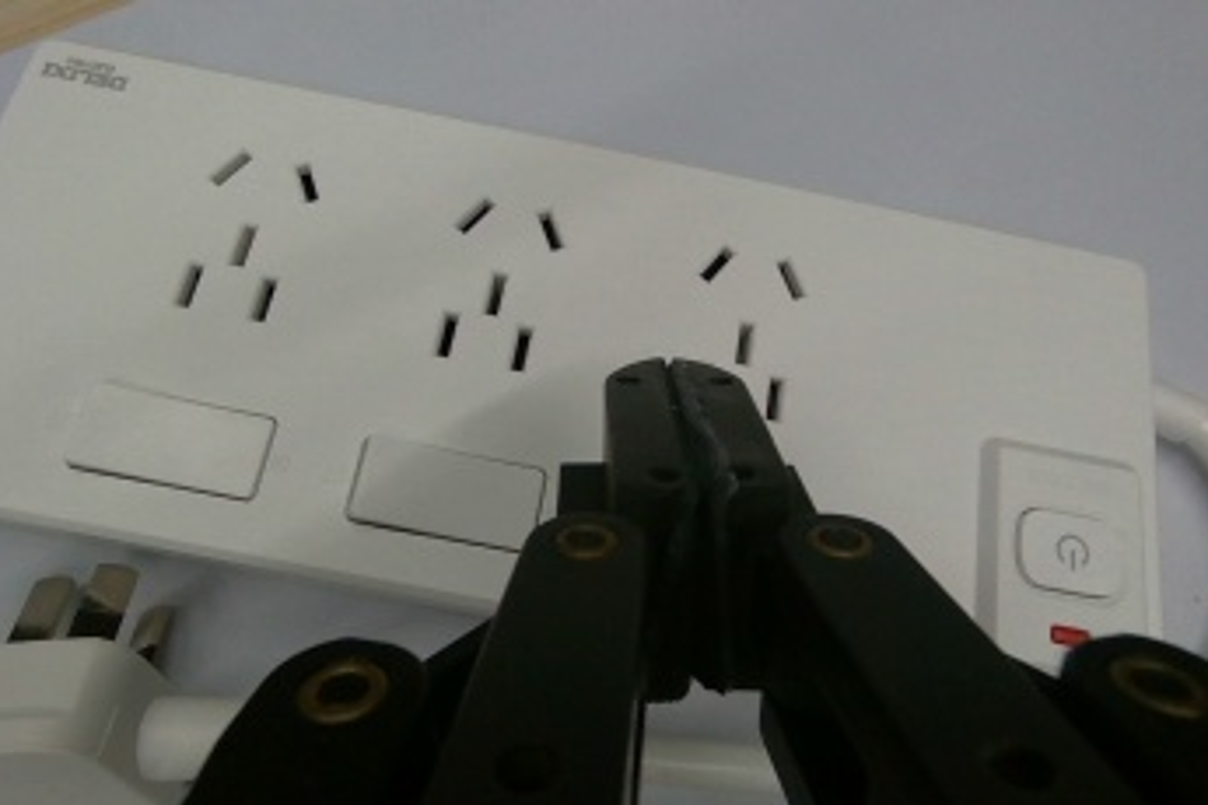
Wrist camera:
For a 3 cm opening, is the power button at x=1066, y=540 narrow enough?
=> Yep
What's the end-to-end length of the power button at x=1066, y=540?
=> 1.8 cm
